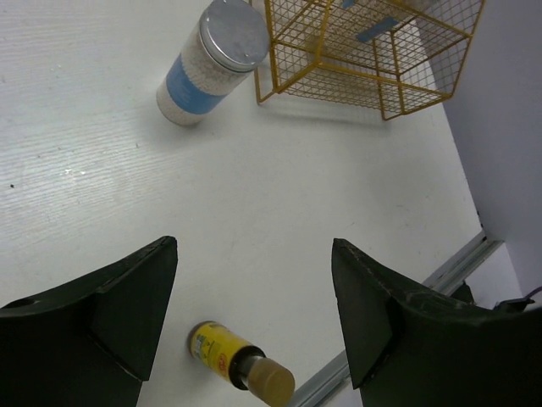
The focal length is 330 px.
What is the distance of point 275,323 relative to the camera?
41.9 centimetres

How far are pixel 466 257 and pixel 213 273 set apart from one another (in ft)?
1.809

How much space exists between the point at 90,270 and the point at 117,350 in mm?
262

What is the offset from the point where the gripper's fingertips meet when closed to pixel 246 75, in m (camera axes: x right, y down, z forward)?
(-0.010, -0.127, 0.130)

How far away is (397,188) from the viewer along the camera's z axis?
57.0cm

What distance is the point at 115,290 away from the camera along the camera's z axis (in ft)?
0.298

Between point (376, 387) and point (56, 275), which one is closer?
point (376, 387)

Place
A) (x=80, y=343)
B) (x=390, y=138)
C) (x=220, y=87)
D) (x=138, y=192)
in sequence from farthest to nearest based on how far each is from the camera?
(x=390, y=138) → (x=138, y=192) → (x=220, y=87) → (x=80, y=343)

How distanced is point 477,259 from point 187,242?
622mm

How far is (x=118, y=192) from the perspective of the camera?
1.114 ft

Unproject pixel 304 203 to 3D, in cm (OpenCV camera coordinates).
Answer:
(5.5, -0.5, 46.2)

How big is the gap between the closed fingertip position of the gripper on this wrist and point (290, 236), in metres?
0.298

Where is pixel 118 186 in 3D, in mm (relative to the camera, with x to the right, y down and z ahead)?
(-150, -20, 341)

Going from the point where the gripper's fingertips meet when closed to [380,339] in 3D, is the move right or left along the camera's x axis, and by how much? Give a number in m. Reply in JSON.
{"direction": "right", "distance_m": 0.035}

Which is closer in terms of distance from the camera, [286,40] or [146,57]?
[146,57]

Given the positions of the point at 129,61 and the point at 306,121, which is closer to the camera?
the point at 129,61

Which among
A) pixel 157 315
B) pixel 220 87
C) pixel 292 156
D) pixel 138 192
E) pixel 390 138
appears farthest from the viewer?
pixel 390 138

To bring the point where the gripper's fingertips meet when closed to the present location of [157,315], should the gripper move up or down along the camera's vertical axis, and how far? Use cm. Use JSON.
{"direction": "down", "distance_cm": 2.4}

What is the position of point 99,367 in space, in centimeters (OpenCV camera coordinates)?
(-4.2, 4.0, 8.3)

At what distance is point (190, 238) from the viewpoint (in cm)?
37.4

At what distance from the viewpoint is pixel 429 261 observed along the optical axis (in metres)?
0.597

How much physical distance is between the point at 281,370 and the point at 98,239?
0.214m

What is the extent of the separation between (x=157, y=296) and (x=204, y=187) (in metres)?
0.272

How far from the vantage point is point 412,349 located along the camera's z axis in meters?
0.066

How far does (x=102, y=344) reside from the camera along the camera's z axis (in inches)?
3.29

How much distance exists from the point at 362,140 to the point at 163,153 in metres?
0.321

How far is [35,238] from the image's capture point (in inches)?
11.79
